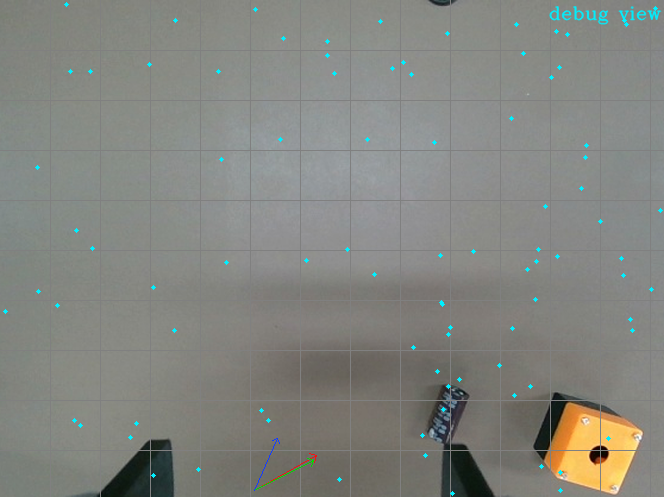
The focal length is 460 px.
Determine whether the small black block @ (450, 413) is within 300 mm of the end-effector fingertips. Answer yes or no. no
